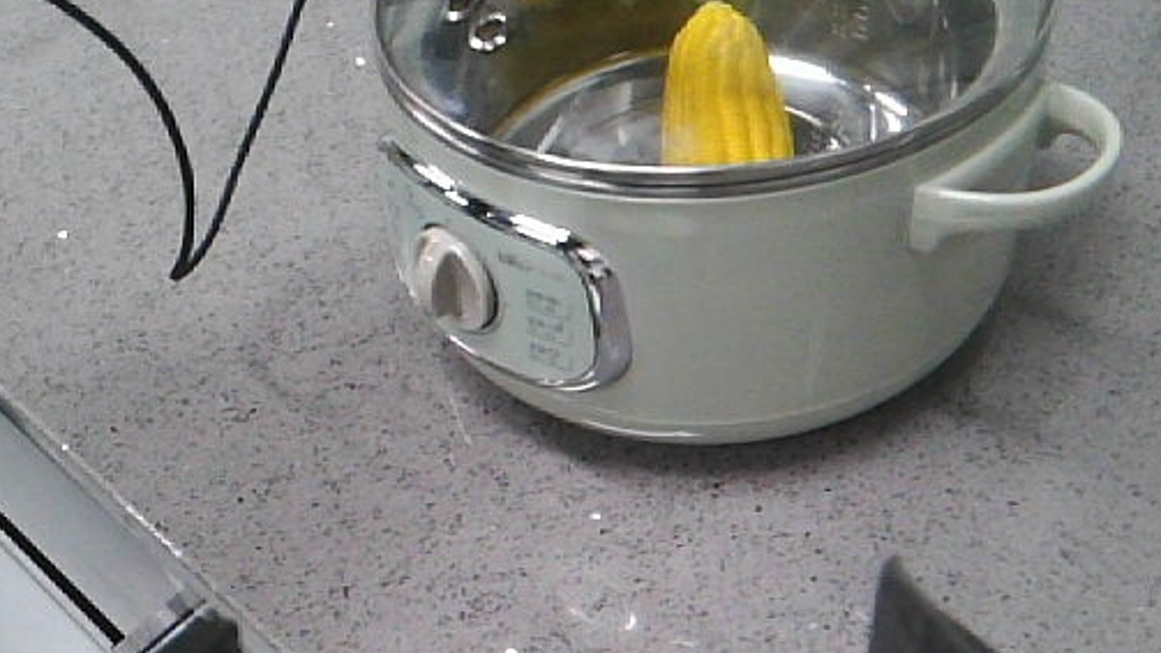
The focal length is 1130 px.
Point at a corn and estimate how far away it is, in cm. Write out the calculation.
Location: (725, 118)
Edge pixels: (665, 83), (774, 83)
Span in the image = 774 − 665 = 109 px
Real span ≈ 4.3 cm
Depth = focal length × real span ÷ span in the image = 1130 × 4.3 ÷ 109 = 44.6 cm
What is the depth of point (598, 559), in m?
0.409
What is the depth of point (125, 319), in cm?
52.7
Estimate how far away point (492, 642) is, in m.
0.391
